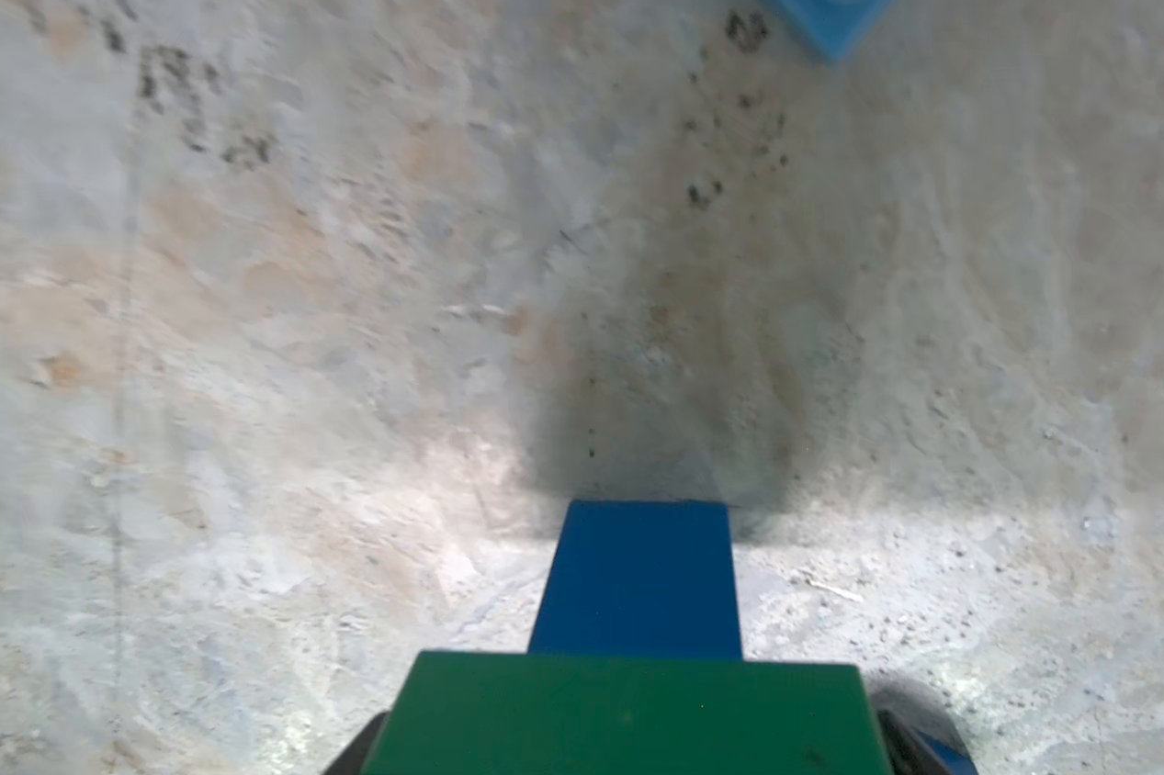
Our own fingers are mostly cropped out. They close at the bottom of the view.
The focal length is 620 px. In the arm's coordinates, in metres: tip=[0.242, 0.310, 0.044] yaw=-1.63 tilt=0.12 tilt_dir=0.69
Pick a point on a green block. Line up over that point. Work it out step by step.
Green block: pixel (635, 678)
Going straight down, the gripper lands at: (630, 746)
Gap right in the image ~ 0.002 m
Gap up in the image ~ 0.022 m
Image right, in the arm's axes = (cos(yaw), sin(yaw)) = (cos(-1.63), sin(-1.63)) = (-0.059, -0.998)
Image up, in the arm's axes = (-sin(yaw), cos(yaw)) = (0.998, -0.059)
Move = gap right * image right + gap up * image up = 0.002 * (-0.059, -0.998) + 0.022 * (0.998, -0.059) = (0.022, -0.003) m
Target = tip + move = (0.242, 0.310) + (0.022, -0.003) = (0.264, 0.307) m
Length of the move = sqrt(0.022**2 + (-0.003)**2) = 0.022 m
Lined up before moving (within 0.02 m)? 0.022 >= 0.02, so no
